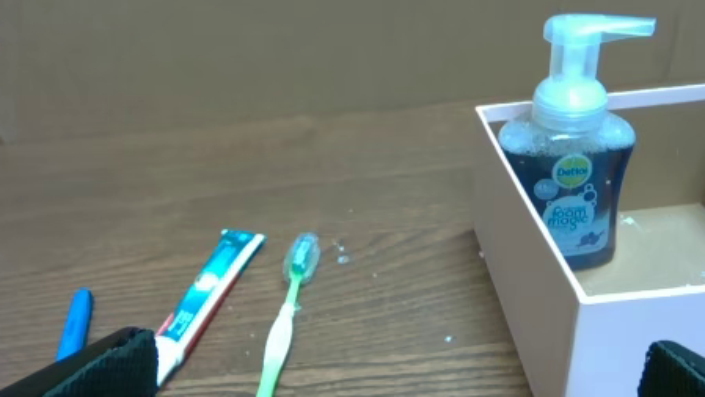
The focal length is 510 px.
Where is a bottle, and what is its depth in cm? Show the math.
Position in the image: (567, 143)
Edge pixels: (503, 125), (631, 147)
Apparent span = sqrt((631 - 503)**2 + (147 - 125)**2) = 130 px
Real span ~ 7.8 cm
Depth = focal length * real span / apparent span = 510 * 7.8 / 130 = 30.6 cm
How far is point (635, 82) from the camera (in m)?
0.626
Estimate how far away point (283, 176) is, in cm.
49.4
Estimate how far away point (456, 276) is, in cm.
35.5
